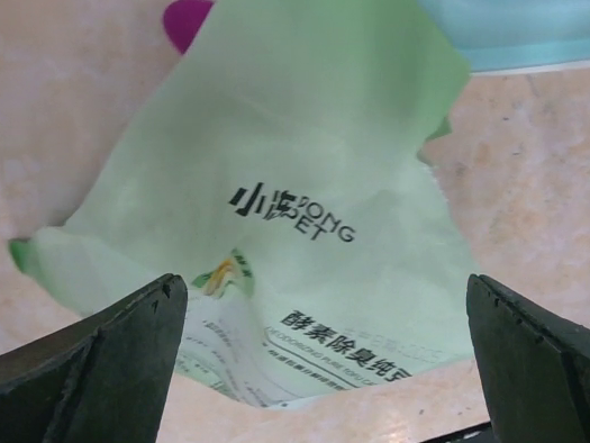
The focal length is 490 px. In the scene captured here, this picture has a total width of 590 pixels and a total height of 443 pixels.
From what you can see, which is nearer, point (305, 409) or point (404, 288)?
point (404, 288)

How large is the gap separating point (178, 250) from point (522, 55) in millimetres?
256

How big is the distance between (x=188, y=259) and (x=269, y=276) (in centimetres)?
3.7

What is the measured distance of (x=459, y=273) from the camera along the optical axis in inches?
8.55

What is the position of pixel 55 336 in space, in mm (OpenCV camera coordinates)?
(-49, 23, 101)

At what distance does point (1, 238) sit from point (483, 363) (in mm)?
349

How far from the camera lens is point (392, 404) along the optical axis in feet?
1.501

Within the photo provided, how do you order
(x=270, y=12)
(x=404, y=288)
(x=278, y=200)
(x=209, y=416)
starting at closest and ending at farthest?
1. (x=270, y=12)
2. (x=278, y=200)
3. (x=404, y=288)
4. (x=209, y=416)

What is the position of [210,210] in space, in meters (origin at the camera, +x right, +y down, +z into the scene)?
(-0.029, -0.004, 0.170)

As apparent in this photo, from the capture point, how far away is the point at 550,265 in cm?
46.7

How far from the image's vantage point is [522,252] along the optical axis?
45.6 cm

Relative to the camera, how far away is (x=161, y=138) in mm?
141

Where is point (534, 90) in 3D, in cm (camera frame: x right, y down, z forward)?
(21.7, -11.9, 42.6)

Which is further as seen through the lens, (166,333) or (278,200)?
(278,200)

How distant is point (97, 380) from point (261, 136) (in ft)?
0.298

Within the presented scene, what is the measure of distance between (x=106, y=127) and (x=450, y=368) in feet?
1.220

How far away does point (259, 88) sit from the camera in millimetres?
138

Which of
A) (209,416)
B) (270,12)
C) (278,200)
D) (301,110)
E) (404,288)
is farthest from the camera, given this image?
(209,416)

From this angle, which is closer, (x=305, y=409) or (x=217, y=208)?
(x=217, y=208)

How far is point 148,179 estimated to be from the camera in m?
0.151

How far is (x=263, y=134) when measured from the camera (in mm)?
159

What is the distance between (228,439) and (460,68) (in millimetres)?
375

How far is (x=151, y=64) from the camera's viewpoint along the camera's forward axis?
35.7 cm
